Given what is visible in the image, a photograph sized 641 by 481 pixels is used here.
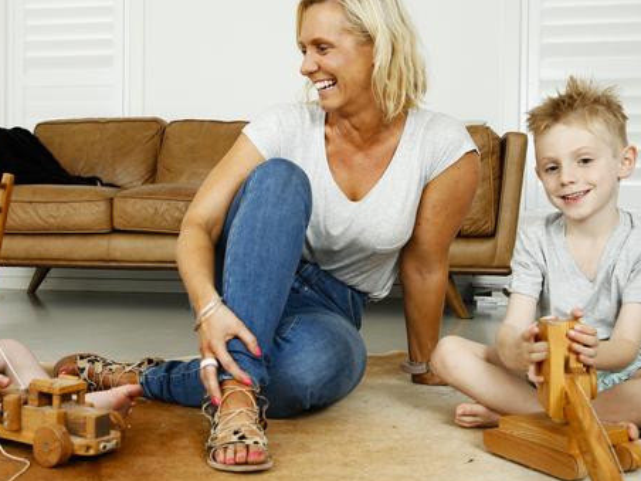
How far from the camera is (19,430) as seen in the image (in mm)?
1259

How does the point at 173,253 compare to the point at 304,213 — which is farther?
the point at 173,253

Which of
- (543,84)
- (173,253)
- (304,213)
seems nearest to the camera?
(304,213)

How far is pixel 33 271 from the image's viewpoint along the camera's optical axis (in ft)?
13.3

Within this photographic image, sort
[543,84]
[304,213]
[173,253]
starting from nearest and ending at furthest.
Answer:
[304,213] → [173,253] → [543,84]

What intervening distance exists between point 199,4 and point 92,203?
1.44m

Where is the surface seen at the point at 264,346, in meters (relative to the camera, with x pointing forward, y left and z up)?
(1.33, 0.09, -0.17)

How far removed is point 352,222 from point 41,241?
1.96 meters

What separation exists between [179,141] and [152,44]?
0.70 metres

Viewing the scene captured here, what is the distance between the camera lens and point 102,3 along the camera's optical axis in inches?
163

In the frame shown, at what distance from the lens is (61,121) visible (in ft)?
12.8

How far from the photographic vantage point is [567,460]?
1169mm

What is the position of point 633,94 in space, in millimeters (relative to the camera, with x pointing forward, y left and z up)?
(3866, -1420, 664)

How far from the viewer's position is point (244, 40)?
408 centimetres

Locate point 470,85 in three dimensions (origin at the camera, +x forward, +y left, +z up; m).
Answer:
(3.94, -0.70, 0.72)

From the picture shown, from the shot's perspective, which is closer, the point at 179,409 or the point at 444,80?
the point at 179,409

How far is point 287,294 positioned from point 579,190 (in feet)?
1.67

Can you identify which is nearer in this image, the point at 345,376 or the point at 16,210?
the point at 345,376

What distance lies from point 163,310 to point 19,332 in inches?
30.5

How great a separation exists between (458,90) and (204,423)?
111 inches

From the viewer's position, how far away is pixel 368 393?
1.75m

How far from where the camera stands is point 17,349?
5.03 ft

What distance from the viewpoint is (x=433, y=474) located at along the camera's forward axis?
120cm
